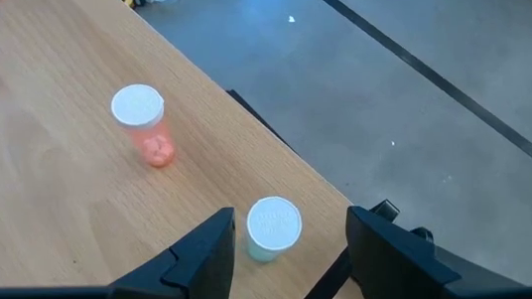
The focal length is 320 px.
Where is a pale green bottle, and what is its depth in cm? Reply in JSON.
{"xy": [272, 228], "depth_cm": 15.1}
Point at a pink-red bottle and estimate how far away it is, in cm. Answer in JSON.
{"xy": [144, 124], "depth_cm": 16.9}
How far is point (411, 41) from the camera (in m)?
1.722
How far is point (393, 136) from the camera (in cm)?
145.6
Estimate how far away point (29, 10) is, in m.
0.273
